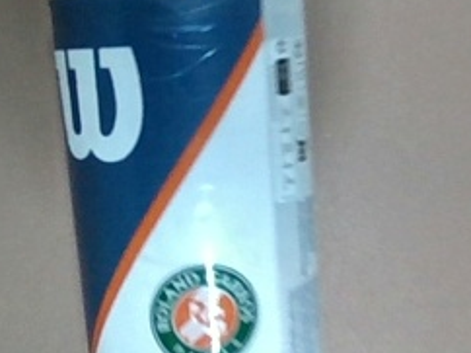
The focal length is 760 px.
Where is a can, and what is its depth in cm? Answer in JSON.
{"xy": [178, 53], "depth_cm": 16.3}
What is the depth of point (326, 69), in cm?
27.5
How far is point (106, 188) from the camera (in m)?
0.172
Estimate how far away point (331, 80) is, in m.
0.277
